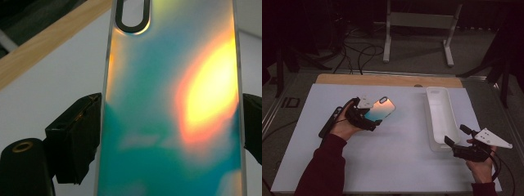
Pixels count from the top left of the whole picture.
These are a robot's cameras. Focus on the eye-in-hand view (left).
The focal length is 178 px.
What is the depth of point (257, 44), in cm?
26.4
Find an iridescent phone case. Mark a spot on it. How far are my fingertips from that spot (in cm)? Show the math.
Where the fingertips would meet: at (169, 110), depth ≈ 11.4 cm
Iridescent phone case: at (170, 110), depth ≈ 8.2 cm
Forward = object depth - fingertip depth = 8.2 - 11.4 = -3.2 cm
Right of the fingertips ≈ -0.2 cm
Down from the fingertips ≈ -0.2 cm
Distance = √(forward² + right² + down²) = √((-3.2)² + (-0.2)² + (-0.2)²) = 3.2 cm
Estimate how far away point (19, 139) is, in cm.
21.9
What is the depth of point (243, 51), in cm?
26.0
